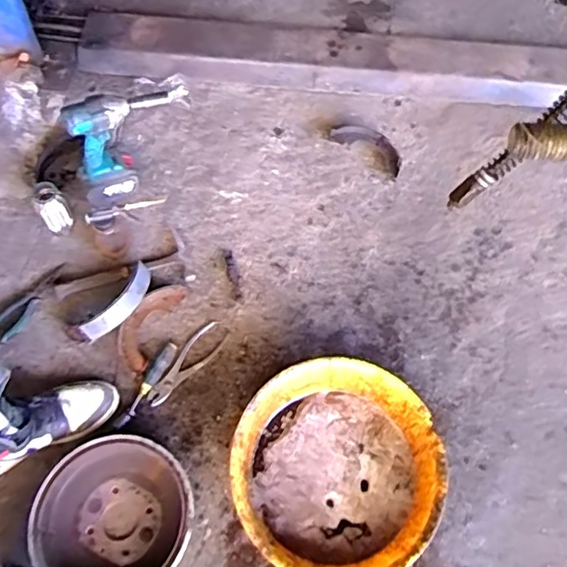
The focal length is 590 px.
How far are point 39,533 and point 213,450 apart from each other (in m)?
0.303

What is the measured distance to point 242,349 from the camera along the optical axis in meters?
1.194

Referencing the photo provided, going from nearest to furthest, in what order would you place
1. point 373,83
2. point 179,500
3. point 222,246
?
point 179,500 < point 222,246 < point 373,83

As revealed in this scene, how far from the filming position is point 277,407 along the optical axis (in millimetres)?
1074

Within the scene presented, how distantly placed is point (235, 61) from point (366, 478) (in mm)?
1069

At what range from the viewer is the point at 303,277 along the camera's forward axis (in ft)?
4.177

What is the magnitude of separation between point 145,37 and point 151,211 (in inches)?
21.77

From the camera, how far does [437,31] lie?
1.648 meters

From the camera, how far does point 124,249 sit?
126.6 centimetres

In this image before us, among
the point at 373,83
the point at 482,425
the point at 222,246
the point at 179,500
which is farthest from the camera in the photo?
the point at 373,83

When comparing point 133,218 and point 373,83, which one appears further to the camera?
point 373,83

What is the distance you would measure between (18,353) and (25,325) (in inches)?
2.14

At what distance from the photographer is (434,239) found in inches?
52.35

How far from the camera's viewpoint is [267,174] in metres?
1.399

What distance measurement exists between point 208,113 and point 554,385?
1014mm

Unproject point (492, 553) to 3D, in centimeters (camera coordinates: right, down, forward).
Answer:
(36.0, 46.4, 103.2)

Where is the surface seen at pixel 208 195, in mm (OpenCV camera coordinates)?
(-175, -206, 1363)

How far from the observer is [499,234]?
134.9 cm

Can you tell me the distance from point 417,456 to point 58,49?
51.22 inches

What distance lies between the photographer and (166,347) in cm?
115.5

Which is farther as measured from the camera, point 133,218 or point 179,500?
point 133,218

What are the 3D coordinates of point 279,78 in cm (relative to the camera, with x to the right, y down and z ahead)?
(-1.2, -54.5, 152.7)

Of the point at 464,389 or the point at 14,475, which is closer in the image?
the point at 14,475
